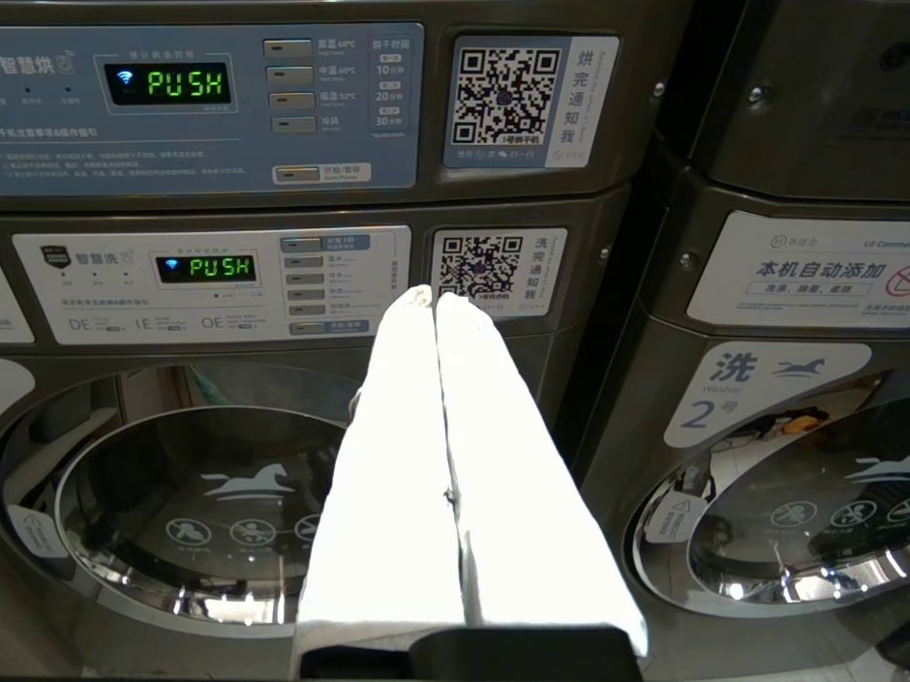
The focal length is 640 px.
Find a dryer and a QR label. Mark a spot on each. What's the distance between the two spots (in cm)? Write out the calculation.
Dryer: pixel (106, 223), depth ≈ 44.2 cm
QR label: pixel (505, 75), depth ≈ 39.4 cm
Difference in the image plane ≈ 28.0 cm
Depth difference = 44.2 - 39.4 = 4.8 cm
Total distance = sqrt(difference in the image plane^2 + depth difference^2) = sqrt(28.0^2 + 4.8^2) = 28.4 cm
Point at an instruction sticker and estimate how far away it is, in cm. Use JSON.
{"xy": [803, 272], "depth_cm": 51.2}
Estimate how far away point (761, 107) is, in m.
0.435
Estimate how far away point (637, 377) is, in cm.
62.9
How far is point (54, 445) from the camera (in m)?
0.634
